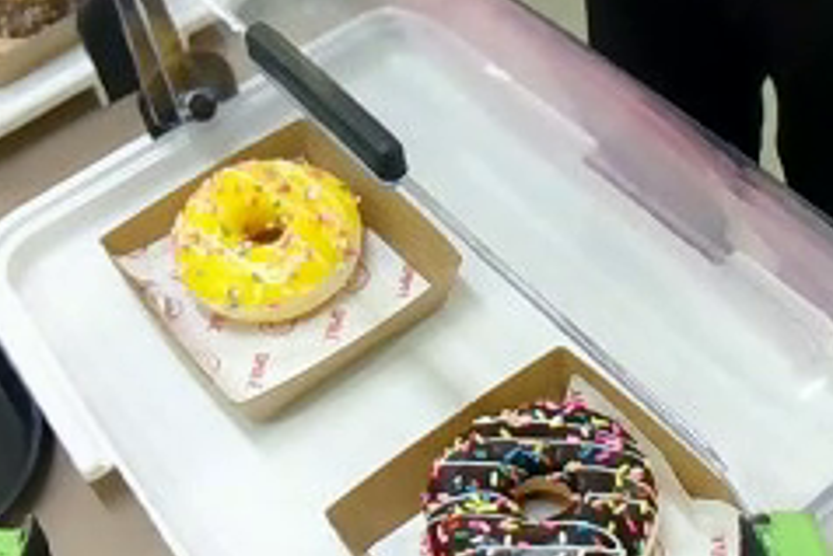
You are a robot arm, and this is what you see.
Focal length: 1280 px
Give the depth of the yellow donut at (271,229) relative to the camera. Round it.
25 inches
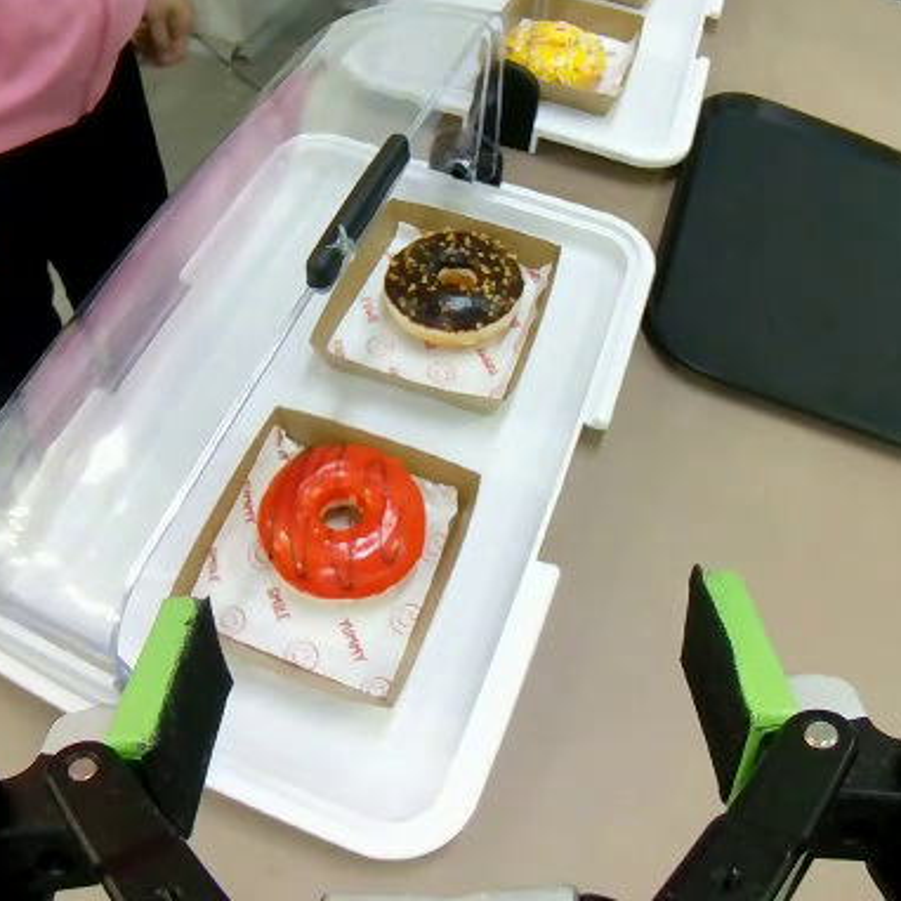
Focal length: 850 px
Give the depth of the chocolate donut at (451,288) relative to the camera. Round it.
22 inches
